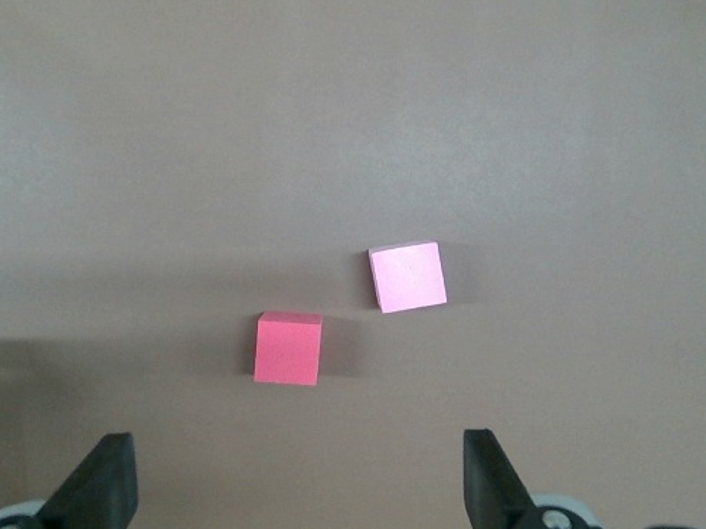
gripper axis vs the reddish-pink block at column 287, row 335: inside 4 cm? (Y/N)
N
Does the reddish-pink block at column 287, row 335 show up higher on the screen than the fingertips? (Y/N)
Y
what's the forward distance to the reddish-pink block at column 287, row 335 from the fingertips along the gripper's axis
36.2 cm
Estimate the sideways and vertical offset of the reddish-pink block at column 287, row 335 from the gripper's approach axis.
left 3.4 cm, then down 7.7 cm
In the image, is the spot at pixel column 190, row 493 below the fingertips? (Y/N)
Y
